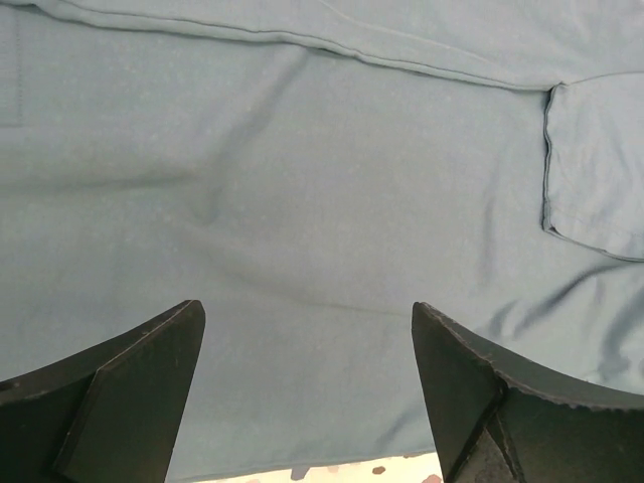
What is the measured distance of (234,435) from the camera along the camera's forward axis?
0.827ft

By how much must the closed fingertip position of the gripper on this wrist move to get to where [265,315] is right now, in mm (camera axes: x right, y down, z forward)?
(-33, 22, 109)

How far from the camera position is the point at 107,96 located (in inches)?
8.86

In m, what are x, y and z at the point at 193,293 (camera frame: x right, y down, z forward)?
(-0.084, 0.030, 0.243)

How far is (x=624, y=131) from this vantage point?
356 millimetres

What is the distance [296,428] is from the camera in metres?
0.27

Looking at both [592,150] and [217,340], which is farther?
[592,150]

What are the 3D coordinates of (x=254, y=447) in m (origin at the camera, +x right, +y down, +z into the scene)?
(-0.049, 0.133, 0.256)

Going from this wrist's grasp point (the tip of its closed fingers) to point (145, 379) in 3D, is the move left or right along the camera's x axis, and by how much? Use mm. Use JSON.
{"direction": "left", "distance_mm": 38}

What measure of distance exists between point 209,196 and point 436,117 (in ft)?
0.58

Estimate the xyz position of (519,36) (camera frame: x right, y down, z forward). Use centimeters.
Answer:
(15.6, -17.0, 31.6)

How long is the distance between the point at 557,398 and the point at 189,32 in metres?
0.26

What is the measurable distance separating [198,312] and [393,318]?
175 millimetres

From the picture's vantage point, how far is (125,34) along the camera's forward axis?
22.7cm

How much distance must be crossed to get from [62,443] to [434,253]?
262 millimetres

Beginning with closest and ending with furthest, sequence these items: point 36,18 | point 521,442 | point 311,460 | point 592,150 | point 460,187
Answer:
1. point 521,442
2. point 36,18
3. point 311,460
4. point 460,187
5. point 592,150

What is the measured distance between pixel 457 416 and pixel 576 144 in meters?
0.33

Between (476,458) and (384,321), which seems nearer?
(476,458)

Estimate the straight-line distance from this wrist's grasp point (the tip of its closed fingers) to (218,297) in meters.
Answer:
0.12

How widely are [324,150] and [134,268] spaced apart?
14.2cm

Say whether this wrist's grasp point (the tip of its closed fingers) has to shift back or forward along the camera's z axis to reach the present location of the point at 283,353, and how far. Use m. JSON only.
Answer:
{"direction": "forward", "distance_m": 0.113}

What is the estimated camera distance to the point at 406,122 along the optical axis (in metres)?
0.29

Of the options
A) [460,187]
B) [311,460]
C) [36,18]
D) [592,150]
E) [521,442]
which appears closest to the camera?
[521,442]

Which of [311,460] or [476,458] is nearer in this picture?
[476,458]

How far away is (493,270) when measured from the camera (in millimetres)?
313

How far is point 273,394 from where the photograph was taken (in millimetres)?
260

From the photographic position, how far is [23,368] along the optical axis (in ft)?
0.71
